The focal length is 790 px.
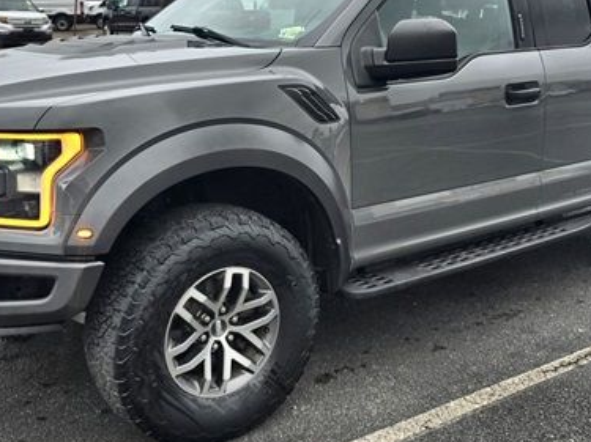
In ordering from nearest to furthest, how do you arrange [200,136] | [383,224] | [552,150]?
[200,136] → [383,224] → [552,150]

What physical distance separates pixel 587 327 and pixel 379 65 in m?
1.87

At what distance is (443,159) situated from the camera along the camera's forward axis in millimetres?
3495

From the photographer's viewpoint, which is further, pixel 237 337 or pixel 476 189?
pixel 476 189

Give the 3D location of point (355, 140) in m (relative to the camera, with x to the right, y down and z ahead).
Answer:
(0.24, -0.33, 3.18)

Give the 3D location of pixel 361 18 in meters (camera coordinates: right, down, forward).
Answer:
(0.28, -0.85, 3.26)

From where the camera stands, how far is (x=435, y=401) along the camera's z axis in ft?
10.9

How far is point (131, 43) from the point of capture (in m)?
3.43

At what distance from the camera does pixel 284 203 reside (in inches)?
129

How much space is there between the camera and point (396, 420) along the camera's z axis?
10.4ft

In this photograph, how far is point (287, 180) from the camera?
303 centimetres

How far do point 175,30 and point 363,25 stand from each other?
40.3 inches

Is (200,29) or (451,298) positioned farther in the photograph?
(451,298)

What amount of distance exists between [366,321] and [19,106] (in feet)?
7.32

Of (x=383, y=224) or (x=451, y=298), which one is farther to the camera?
(x=451, y=298)

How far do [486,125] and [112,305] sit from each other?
1.90 m

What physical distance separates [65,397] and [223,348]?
0.84m

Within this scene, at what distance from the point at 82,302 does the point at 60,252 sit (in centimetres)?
18

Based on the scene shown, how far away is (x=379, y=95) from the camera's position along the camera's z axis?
10.6 ft

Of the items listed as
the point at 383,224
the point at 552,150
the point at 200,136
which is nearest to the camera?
the point at 200,136

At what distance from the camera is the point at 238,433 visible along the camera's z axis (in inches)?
120

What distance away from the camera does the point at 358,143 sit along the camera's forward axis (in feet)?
10.5

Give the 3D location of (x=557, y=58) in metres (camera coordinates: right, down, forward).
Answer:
(1.33, -0.82, 3.95)
